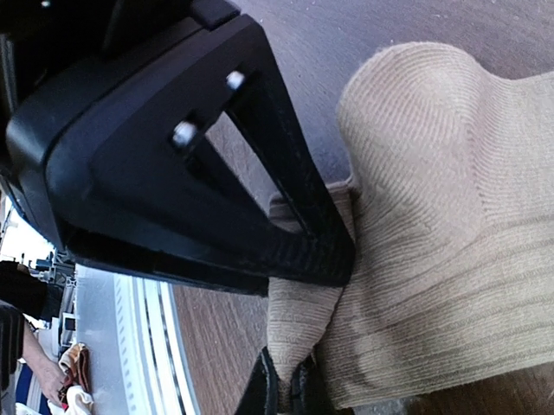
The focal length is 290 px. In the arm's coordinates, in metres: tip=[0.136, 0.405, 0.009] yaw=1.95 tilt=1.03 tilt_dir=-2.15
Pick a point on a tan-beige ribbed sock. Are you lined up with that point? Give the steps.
Tan-beige ribbed sock: pixel (445, 306)
Where the gripper would land if lowered straight down: (298, 360)
Error right in the picture ≈ 0.053 m
Error up in the picture ≈ 0.015 m
Picture right, in the arm's axes = (cos(yaw), sin(yaw)) = (cos(1.95), sin(1.95)) = (-0.370, 0.929)
Picture up, in the arm's axes = (-sin(yaw), cos(yaw)) = (-0.929, -0.370)
Move = error right × picture right + error up × picture up = 0.053 × (-0.370, 0.929) + 0.015 × (-0.929, -0.370) = (-0.034, 0.044) m
New position = tip + move = (0.136, 0.405) + (-0.034, 0.044) = (0.102, 0.449) m
Distance to move = √((-0.034)² + 0.044²) = 0.056 m
Lined up (within 0.02 m)? 0.056 ≥ 0.02, so no
